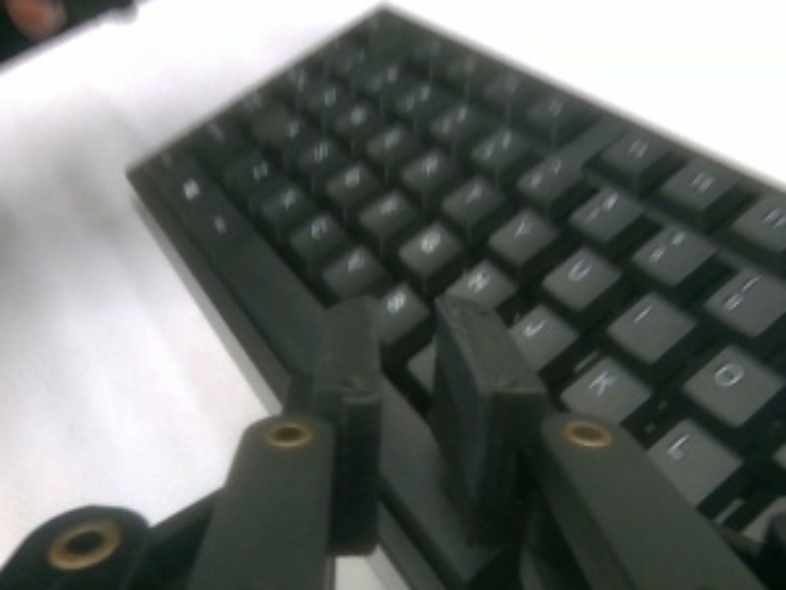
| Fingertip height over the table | 0.042 m |
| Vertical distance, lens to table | 0.136 m |
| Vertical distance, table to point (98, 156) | 0.000 m |
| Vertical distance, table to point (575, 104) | 0.023 m |
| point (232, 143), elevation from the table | 0.018 m |
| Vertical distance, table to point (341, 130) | 0.021 m |
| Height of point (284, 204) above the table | 0.020 m |
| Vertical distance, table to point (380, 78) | 0.021 m |
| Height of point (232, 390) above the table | 0.000 m |
